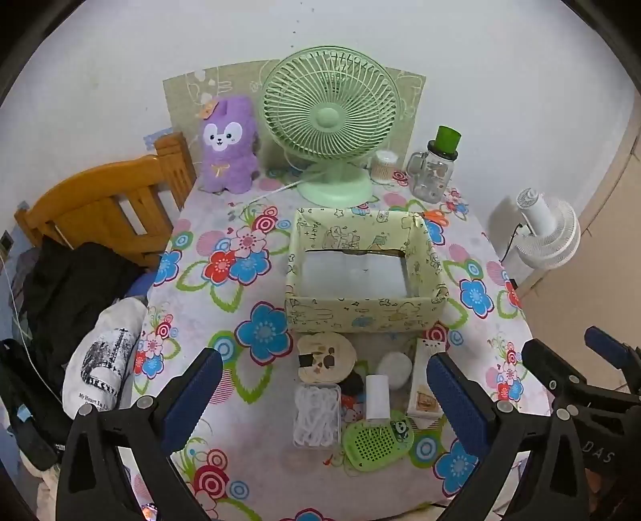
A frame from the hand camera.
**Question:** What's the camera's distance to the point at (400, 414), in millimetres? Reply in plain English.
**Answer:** From where the picture was taken, the point at (400, 414) is about 282 millimetres away.

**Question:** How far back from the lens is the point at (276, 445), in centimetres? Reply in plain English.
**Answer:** The camera sees the point at (276, 445) at a depth of 25.9 centimetres.

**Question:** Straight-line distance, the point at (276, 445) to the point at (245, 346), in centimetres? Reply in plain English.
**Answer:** distance from the point at (276, 445) to the point at (245, 346) is roughly 14.6 centimetres

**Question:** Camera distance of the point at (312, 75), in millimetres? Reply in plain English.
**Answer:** The depth of the point at (312, 75) is 252 millimetres.

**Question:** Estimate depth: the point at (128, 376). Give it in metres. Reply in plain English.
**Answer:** The z-distance from the camera to the point at (128, 376) is 0.414 metres.

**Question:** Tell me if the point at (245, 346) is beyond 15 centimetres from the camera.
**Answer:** Yes

